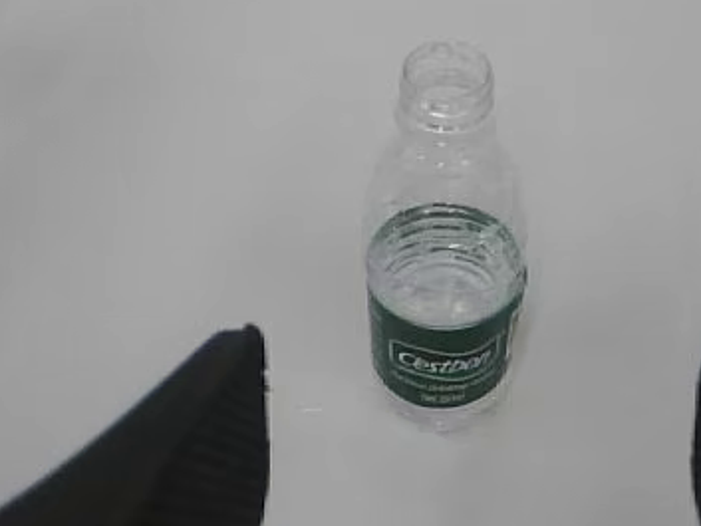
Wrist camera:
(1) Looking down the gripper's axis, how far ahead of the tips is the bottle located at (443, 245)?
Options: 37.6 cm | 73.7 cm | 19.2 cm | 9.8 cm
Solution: 19.2 cm
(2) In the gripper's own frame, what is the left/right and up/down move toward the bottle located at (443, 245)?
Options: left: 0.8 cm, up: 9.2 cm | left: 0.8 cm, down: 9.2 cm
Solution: left: 0.8 cm, down: 9.2 cm
